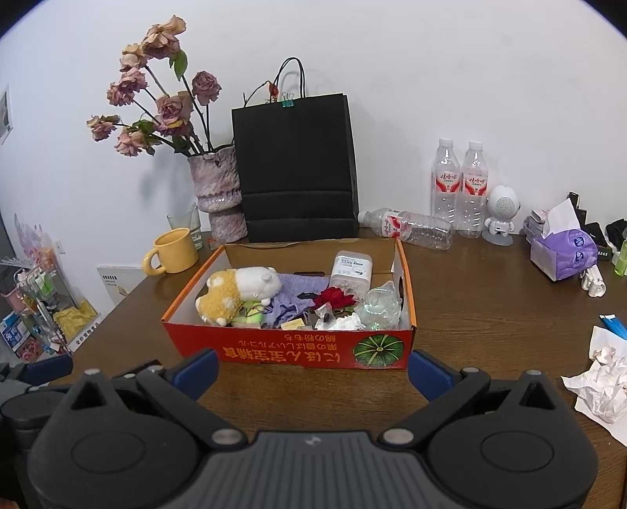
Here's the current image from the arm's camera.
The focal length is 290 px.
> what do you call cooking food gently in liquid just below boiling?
simmering
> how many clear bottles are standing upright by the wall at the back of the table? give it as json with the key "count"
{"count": 2}
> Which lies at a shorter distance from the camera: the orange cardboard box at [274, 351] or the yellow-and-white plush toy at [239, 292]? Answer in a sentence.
Measured from the camera, the closer of the orange cardboard box at [274, 351] and the yellow-and-white plush toy at [239, 292] is the orange cardboard box.
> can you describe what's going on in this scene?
a dark wooden table stands against a white wall, with an open cardboard box full of odds and ends in the middle. around it are a vase of dusty pink flowers, a black paper bag, a mug, some plastic bottles and crumpled paper. the black and blue gripper shows along the bottom.
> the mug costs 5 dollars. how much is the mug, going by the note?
5 dollars
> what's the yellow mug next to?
it's next to a clear glass, near the flower vase.
